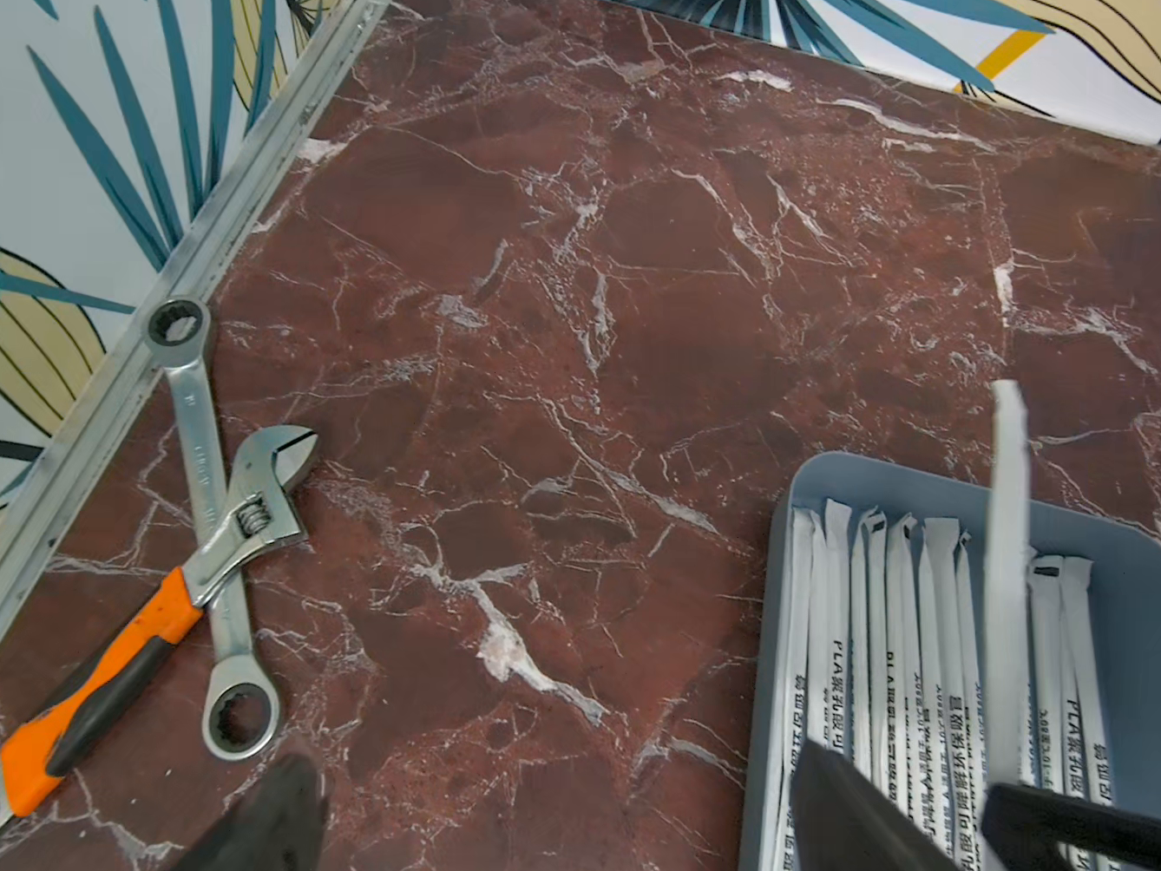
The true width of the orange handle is 2.8 centimeters.
